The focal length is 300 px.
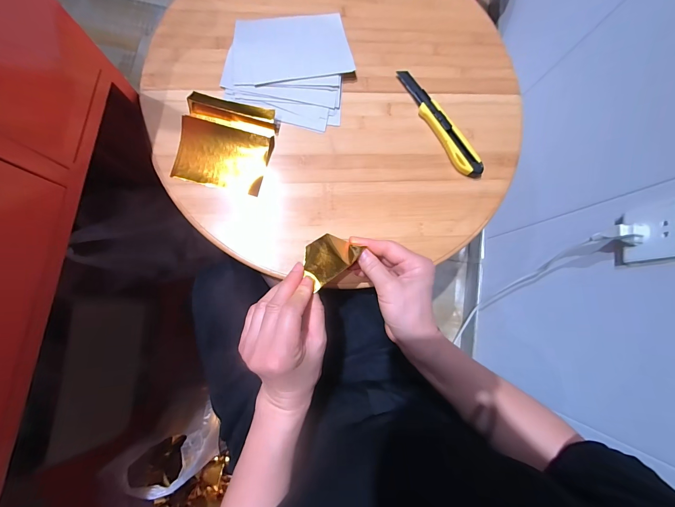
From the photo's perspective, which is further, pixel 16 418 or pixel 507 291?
pixel 507 291

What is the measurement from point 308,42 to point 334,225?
0.917 feet

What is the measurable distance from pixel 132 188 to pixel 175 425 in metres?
0.491

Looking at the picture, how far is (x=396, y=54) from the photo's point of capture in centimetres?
47.3

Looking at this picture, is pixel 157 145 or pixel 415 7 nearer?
pixel 157 145

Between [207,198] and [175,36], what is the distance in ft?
0.824

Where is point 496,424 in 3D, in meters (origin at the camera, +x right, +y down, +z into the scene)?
(0.166, 0.178, 0.309)

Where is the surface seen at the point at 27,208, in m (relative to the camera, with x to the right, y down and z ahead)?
(-0.311, -0.045, 0.297)

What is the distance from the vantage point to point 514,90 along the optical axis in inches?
18.85

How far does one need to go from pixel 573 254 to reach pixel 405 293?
48.7cm

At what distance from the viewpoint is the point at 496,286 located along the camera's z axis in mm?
830

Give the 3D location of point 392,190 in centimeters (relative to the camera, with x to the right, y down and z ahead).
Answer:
(8.1, -9.3, 43.7)

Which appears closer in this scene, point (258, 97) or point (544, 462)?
point (544, 462)

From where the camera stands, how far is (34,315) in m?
0.317

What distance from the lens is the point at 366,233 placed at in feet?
1.383

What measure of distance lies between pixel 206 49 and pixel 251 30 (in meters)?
0.074

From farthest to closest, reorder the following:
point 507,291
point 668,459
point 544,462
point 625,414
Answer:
point 507,291
point 625,414
point 668,459
point 544,462

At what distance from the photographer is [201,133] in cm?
41.0

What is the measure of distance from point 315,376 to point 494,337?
656 millimetres

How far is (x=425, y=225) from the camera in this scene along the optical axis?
43.5 centimetres

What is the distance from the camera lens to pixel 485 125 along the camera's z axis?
470mm

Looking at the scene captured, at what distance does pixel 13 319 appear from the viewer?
0.979 feet

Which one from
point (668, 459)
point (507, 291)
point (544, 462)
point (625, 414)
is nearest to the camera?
point (544, 462)
